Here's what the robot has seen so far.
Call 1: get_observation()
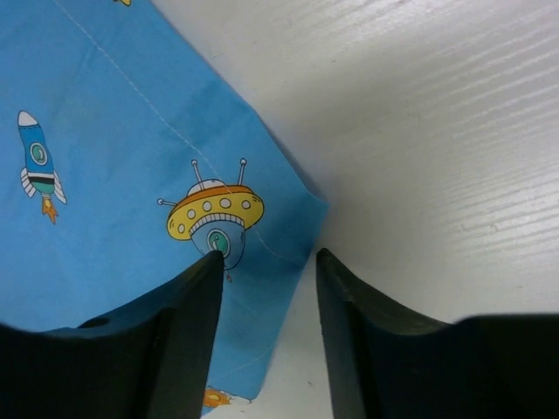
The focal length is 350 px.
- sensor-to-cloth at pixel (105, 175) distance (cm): 16.6
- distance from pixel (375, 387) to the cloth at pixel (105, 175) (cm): 15.6
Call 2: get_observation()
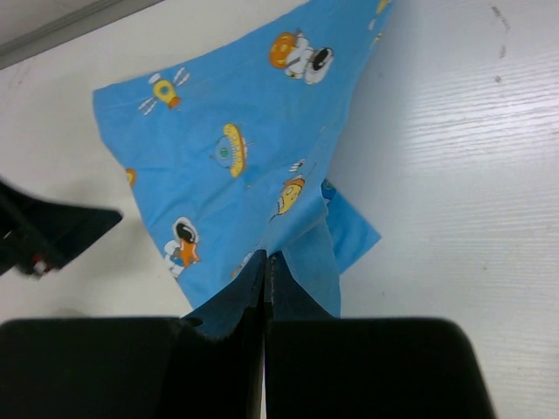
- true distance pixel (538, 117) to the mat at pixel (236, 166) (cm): 26.6
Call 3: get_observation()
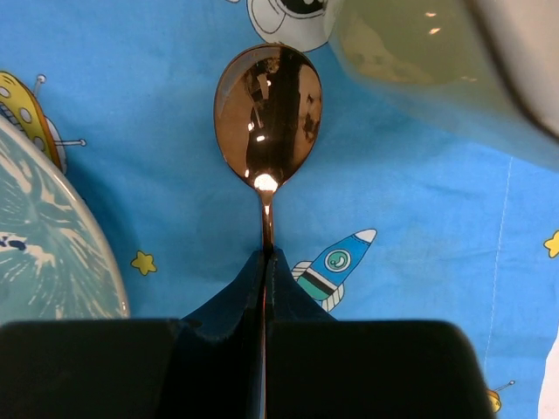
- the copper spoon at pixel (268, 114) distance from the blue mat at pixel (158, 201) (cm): 6.1
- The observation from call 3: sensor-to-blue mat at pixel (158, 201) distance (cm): 14.6
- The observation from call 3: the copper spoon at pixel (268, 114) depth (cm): 12.1
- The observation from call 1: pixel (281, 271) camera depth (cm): 15.9
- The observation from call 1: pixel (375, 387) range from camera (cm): 5.8
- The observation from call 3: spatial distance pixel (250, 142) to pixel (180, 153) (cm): 3.3
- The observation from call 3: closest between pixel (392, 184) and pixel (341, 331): pixel (341, 331)
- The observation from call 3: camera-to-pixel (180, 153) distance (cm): 13.9
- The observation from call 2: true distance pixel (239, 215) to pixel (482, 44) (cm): 26.3
